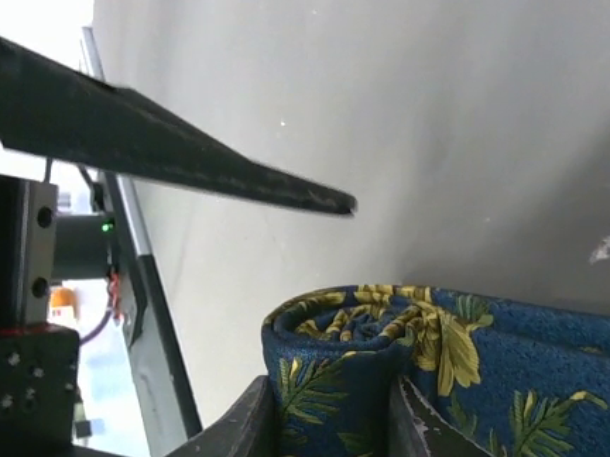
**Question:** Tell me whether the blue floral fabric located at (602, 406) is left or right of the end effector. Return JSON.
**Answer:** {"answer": "right"}

